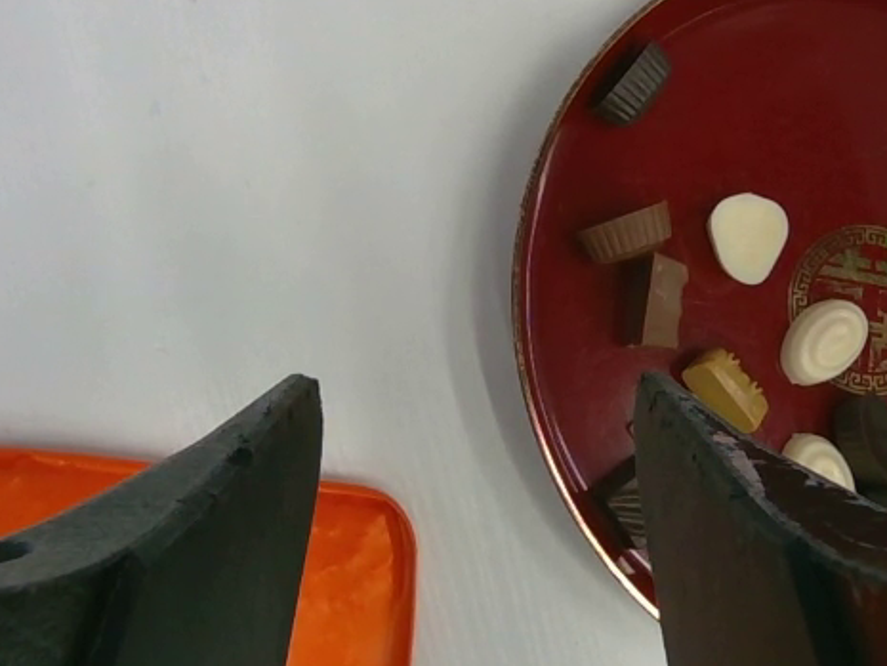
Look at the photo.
Prompt: Treated as a south-up map, would the chocolate at (868, 432) lie to the north of the round tan emblem at (863, 266)?
Response: Yes.

Prompt: Should a planner that only sees the left half of the picture be able to grasp the round tan emblem at (863, 266)?
Response: No.

Prompt: Should the operator aim the camera further right or left to push the round tan emblem at (863, 266) out of the frame sooner?
Response: Left.

Prompt: From the camera's perspective, should a hand pushing the chocolate at (868, 432) sideways toward the gripper start on its right or left side?
Response: Right.

